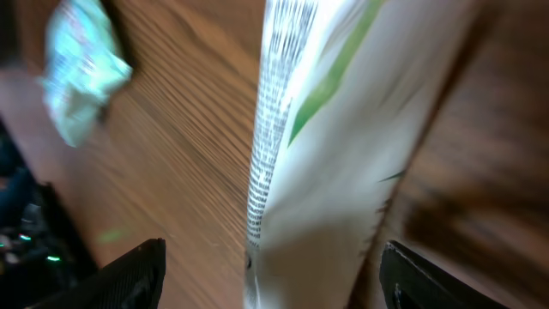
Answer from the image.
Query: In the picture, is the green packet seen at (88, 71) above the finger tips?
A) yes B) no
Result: A)
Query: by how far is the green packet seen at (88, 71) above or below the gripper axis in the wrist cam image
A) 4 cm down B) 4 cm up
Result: B)
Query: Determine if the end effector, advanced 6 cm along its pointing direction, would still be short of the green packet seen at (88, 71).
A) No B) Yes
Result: B)
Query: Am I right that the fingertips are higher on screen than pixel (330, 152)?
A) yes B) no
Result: B)
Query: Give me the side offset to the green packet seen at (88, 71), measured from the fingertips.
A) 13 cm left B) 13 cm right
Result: A)
